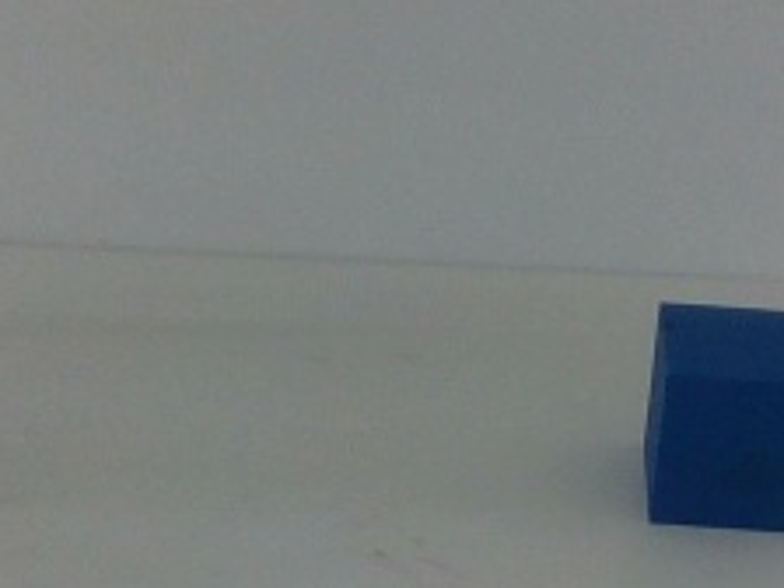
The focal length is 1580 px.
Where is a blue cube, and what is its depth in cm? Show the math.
Location: (740, 428)
Opposite edges: (736, 525), (751, 308)
Size in pixels = √((751 − 736)² + (525 − 308)²) = 218 px
Actual size ≈ 6.8 cm
Distance = focal length × actual size ÷ size in pixels = 1580 × 6.8 ÷ 218 = 49.3 cm
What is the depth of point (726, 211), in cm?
63.5
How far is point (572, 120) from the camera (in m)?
0.62
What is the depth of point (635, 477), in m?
0.50
